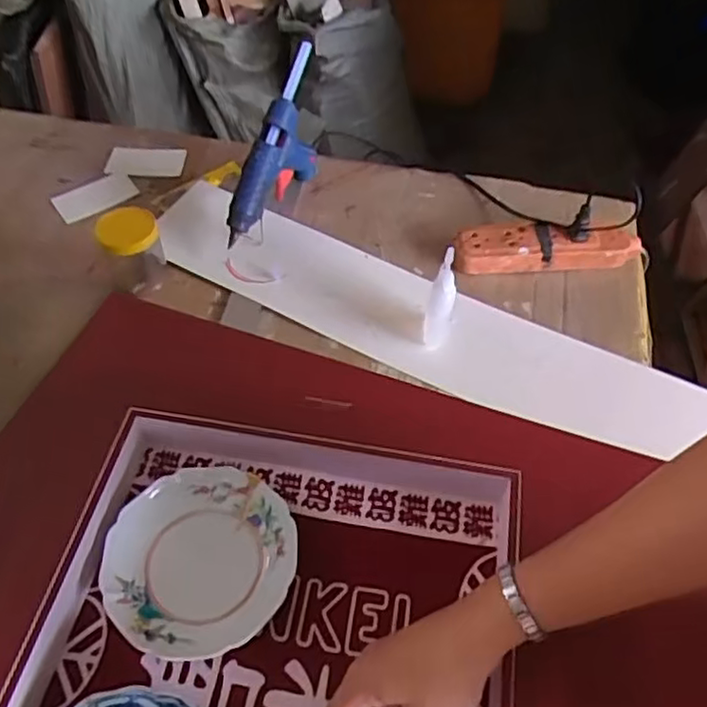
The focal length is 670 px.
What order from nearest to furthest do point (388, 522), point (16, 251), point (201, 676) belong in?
point (201, 676) < point (388, 522) < point (16, 251)

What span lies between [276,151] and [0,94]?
110.4 centimetres

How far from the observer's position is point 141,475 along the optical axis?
1.954ft

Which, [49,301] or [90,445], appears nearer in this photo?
[90,445]

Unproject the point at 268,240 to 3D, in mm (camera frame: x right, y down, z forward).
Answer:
(-98, -130, 774)

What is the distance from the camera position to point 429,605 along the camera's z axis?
20.87 inches

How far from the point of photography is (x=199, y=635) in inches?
19.46

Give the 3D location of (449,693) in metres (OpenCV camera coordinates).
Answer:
(0.058, 0.206, 0.408)

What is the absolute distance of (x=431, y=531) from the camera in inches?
22.28

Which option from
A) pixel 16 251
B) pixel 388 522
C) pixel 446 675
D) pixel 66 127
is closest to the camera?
pixel 446 675

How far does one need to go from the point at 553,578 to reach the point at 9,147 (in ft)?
2.72

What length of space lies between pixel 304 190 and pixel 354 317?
0.22m

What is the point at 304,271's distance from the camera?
2.469ft

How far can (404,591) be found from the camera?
0.54 m

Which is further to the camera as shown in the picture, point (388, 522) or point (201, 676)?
point (388, 522)

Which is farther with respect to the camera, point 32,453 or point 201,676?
point 32,453

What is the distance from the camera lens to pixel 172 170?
2.883 feet

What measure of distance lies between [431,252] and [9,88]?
1.18 meters

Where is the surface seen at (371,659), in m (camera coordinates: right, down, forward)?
(0.011, 0.200, 0.439)

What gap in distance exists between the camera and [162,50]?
1530 millimetres

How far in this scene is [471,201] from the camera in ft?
2.76

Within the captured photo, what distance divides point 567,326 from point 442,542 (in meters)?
0.31

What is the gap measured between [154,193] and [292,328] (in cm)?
28.6
